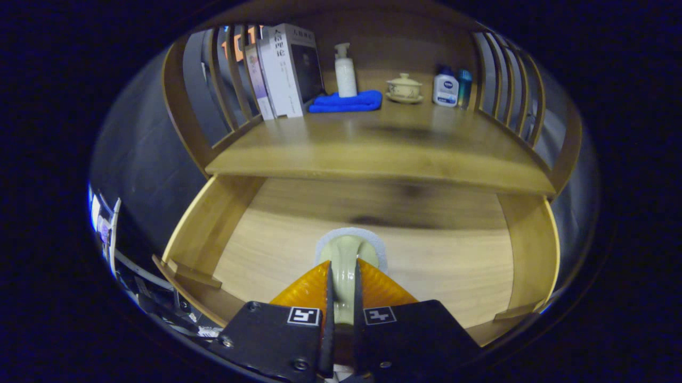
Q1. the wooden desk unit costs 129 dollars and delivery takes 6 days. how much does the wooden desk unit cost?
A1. it costs 129 dollars.

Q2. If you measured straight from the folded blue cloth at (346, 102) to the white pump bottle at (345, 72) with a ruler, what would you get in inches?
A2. 5

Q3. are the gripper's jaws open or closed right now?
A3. they look mostly closed, pinched around something.

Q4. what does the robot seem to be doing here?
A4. it seems to be putting a pale green item into an open drawer or taking it out.

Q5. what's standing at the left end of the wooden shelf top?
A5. it's a few books standing upright.

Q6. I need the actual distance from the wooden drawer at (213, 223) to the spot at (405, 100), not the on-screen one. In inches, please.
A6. 18

